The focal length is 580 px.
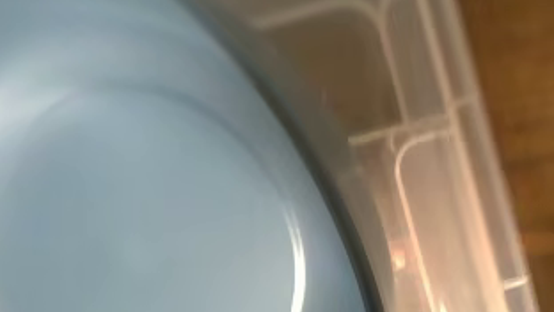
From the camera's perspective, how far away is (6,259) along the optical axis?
0.519 feet

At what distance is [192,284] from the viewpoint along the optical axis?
0.478 ft

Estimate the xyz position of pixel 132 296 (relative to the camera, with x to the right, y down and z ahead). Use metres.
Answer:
(-0.035, 0.035, 0.150)

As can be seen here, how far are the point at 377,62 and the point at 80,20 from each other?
0.168m

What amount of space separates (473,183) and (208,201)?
0.170 metres

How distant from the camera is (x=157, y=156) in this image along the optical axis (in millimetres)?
145

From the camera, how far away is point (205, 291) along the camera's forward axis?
14.5cm

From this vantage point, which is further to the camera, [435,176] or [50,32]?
[435,176]

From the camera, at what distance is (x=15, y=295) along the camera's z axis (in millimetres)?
158

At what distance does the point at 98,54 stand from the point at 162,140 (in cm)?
2.5

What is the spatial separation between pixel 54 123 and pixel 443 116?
0.182 meters

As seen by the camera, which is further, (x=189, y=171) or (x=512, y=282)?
(x=512, y=282)

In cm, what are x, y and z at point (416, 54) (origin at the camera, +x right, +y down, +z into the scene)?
(6.8, -5.0, 27.7)

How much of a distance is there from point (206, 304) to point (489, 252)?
0.571ft

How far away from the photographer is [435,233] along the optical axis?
0.906ft

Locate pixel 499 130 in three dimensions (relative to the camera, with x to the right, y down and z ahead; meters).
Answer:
(0.108, -0.013, 0.268)

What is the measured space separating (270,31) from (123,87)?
158 mm

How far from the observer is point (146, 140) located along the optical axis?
14.6 centimetres

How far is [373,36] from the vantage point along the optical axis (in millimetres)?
282

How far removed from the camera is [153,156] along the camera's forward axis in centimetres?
14.6

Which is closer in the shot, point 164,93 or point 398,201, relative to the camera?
point 164,93
